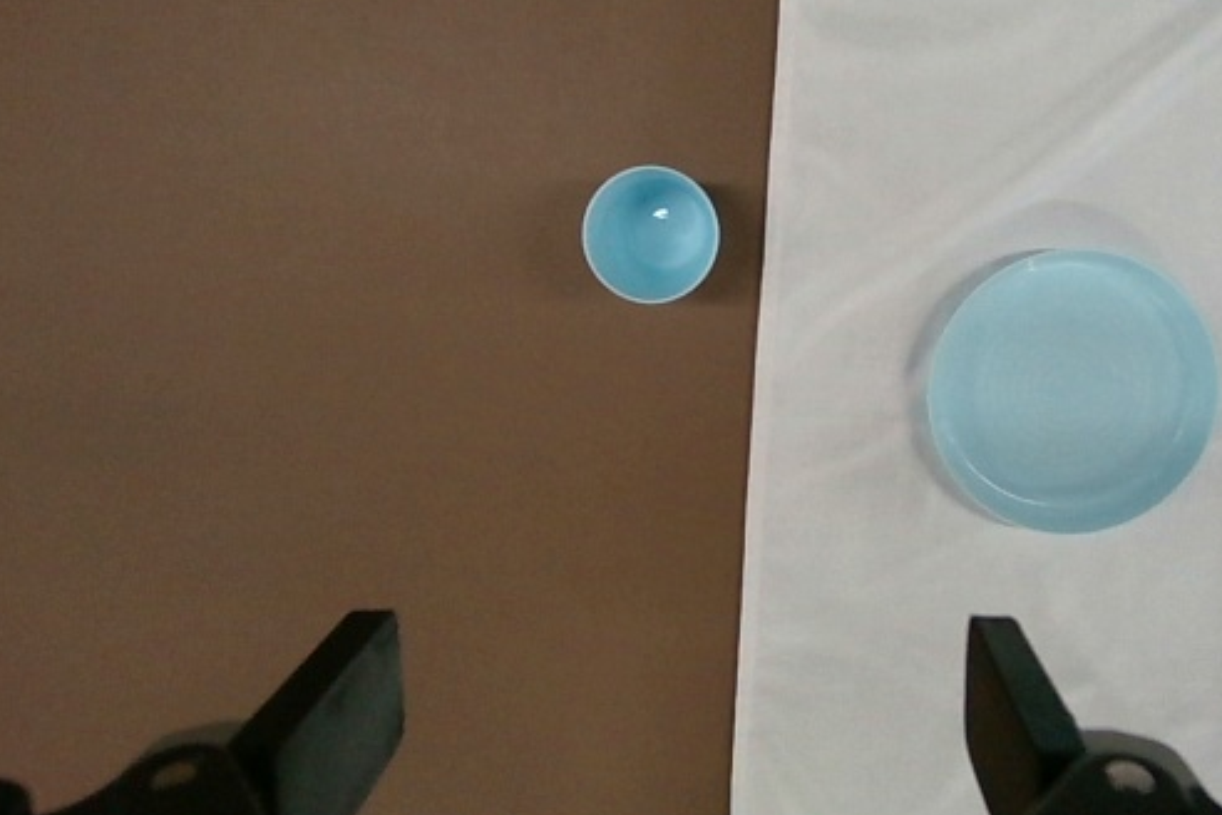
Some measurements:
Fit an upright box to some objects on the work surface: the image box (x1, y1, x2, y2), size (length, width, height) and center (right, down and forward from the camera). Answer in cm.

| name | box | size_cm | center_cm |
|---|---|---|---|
| small blue bowl | [581, 164, 720, 303] | [8.2, 7.9, 3.1] | [2.6, -10.8, 59.9] |

